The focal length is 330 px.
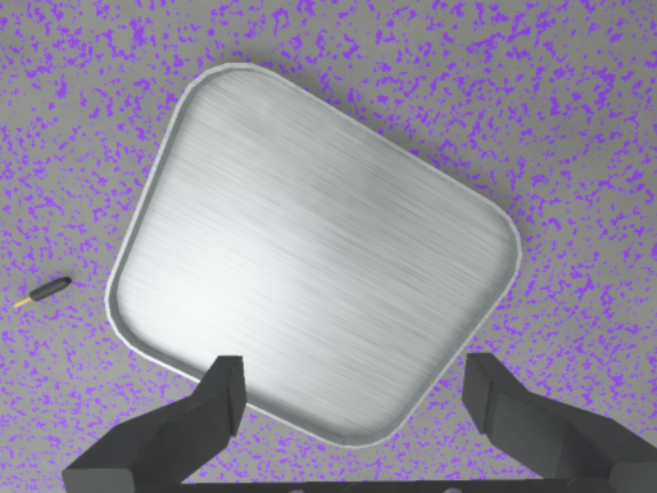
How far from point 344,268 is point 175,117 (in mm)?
133

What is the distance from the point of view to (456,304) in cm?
22.2

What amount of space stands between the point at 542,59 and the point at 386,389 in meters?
0.227

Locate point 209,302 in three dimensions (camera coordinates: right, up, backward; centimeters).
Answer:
(-8.1, -3.8, -22.8)

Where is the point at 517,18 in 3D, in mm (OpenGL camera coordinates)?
(101, 121, -178)

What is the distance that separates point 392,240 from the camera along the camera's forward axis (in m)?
0.212

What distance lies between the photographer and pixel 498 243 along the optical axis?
0.688 feet

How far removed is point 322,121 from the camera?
0.634 feet

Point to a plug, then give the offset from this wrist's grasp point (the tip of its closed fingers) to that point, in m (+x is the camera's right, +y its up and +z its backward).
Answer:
[45, 290], offset (-0.200, 0.020, -0.097)

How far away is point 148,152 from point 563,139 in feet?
0.811

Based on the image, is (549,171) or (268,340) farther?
(268,340)

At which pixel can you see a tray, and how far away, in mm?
[306, 258], 217 mm

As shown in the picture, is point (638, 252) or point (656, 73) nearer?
point (656, 73)

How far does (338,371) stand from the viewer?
0.788 feet

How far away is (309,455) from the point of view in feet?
0.874

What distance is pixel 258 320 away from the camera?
23.1 centimetres

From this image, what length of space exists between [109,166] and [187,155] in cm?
5.2

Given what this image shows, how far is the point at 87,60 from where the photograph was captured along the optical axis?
19.1 centimetres
